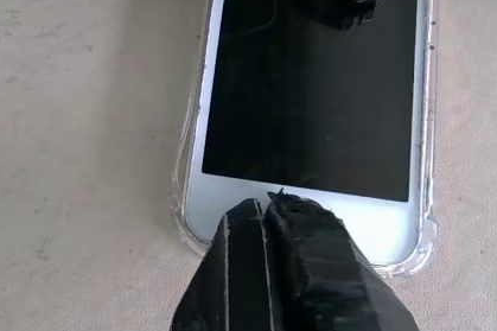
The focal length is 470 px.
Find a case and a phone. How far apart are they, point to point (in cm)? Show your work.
Case: pixel (422, 252), depth ~ 11.2 cm
Phone: pixel (310, 109), depth ~ 11.4 cm
Difference across the image ~ 4.4 cm
Depth difference = 11.4 - 11.2 = 0.2 cm
Distance = sqrt(difference across the image**2 + depth difference**2) = sqrt(4.4**2 + 0.2**2) = 4.4 cm
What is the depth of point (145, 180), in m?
0.114
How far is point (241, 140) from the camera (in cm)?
11.3
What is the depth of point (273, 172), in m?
0.111
